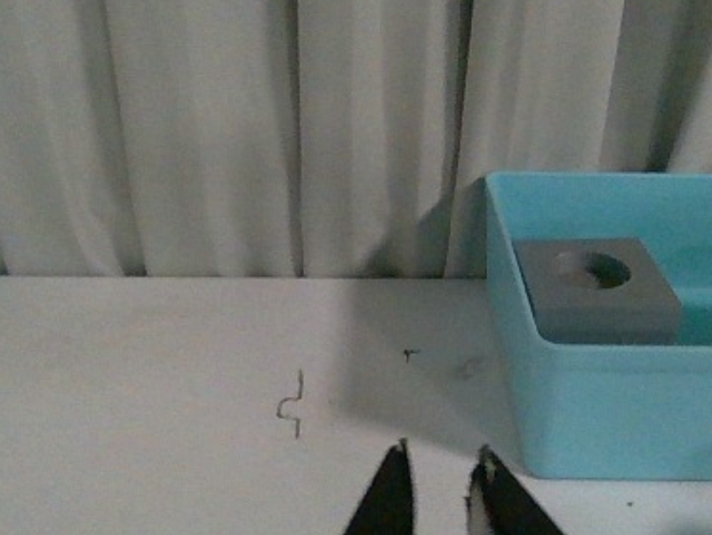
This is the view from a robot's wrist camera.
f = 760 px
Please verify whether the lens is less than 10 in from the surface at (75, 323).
nope
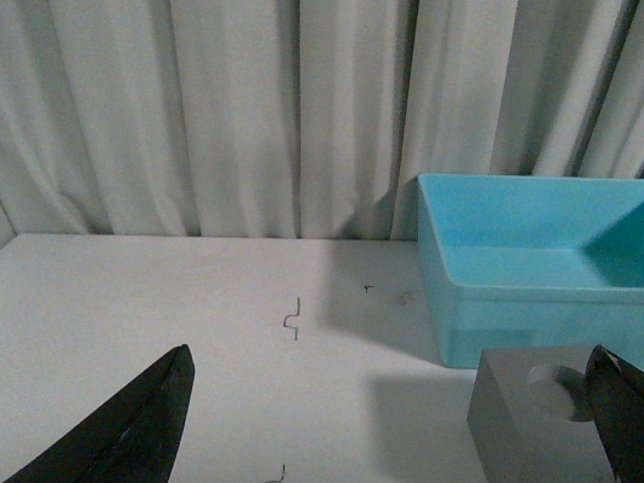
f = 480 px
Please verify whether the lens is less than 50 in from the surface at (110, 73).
yep
